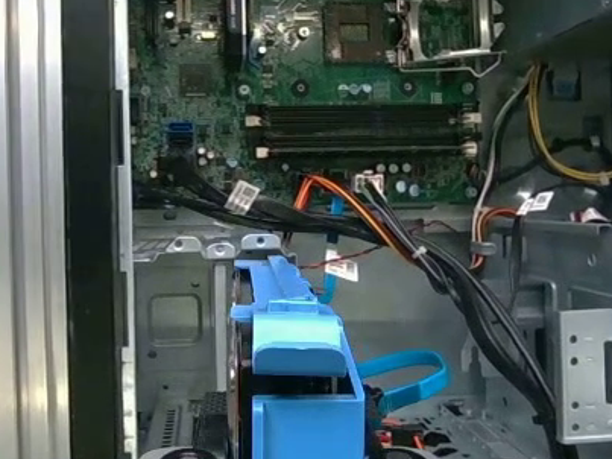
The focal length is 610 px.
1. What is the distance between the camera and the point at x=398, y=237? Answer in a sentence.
The point at x=398, y=237 appears at a camera distance of 0.369 metres.
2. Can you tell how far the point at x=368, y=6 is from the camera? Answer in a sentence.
From the viewpoint of this photo, the point at x=368, y=6 is 0.413 metres away.
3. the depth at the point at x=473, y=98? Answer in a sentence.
The z-distance from the camera to the point at x=473, y=98 is 0.430 metres.
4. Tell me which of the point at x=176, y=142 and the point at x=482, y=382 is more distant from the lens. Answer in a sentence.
Of the two, the point at x=176, y=142 and the point at x=482, y=382, the farther is the point at x=482, y=382.
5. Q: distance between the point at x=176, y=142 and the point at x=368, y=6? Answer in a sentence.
The point at x=176, y=142 and the point at x=368, y=6 are 0.162 metres apart.
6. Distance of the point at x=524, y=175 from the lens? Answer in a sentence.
From the lens, the point at x=524, y=175 is about 0.447 metres away.
